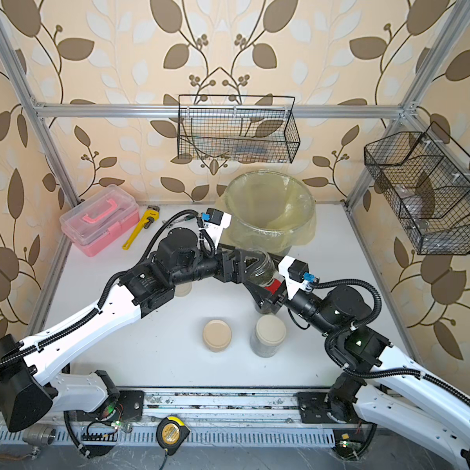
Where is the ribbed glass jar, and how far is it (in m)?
(260, 273), 0.612 m
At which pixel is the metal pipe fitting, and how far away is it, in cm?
(37, 435), 68.2 cm
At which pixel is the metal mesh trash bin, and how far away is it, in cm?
(275, 212), 95.0 cm
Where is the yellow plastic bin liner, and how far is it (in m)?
(275, 212), 0.950 m
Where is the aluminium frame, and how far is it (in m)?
(209, 418), 0.752 m
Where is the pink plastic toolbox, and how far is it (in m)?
(93, 225), 1.014 m
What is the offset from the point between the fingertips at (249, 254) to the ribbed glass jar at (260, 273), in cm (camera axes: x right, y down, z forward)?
1.4, 3.7, -4.4
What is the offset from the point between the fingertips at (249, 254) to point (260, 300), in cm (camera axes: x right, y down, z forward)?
1.8, 9.8, -3.1
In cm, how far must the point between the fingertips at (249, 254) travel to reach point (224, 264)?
10.9
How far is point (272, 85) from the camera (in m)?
0.88
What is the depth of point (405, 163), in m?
0.91
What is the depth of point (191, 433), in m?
0.72
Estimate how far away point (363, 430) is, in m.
0.73
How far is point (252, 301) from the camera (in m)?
0.95
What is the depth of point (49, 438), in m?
0.70
